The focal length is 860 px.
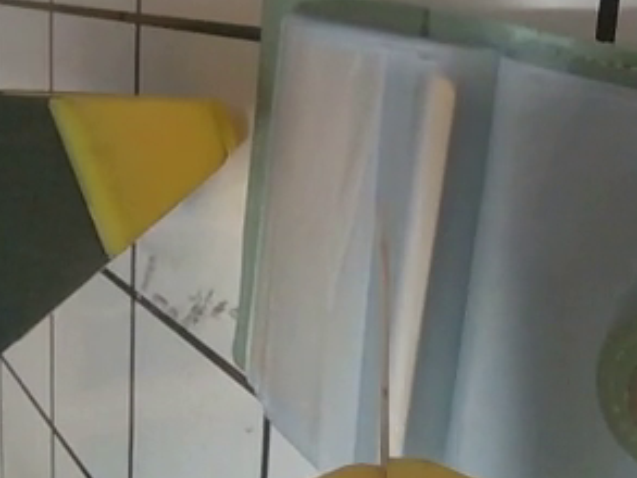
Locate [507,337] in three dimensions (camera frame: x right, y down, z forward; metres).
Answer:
(0.034, 0.018, 0.155)

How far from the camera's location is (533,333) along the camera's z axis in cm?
14.9

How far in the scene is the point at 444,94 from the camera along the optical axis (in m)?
0.15

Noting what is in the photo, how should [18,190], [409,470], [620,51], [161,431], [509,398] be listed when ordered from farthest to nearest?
[161,431], [18,190], [509,398], [620,51], [409,470]

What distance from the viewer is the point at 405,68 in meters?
0.16

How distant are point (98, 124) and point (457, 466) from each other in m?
0.10

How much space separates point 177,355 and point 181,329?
1.1 centimetres

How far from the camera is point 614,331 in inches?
5.27

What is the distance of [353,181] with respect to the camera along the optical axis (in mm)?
175

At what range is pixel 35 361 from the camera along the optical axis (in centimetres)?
45.1

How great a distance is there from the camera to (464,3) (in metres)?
0.16

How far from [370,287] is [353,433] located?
0.105ft

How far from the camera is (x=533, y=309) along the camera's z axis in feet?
0.49

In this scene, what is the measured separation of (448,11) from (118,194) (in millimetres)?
79

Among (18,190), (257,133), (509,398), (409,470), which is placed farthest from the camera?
(257,133)

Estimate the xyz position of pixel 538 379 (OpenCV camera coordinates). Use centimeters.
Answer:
(3.8, 2.4, 14.9)

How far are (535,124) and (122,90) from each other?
0.21m

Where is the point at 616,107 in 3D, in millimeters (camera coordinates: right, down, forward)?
(47, -21, 131)

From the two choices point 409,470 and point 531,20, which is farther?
point 531,20

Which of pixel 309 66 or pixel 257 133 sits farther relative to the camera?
pixel 257 133

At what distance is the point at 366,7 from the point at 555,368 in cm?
8.8

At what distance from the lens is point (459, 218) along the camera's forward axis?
157 mm

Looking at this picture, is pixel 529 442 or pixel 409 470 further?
pixel 529 442
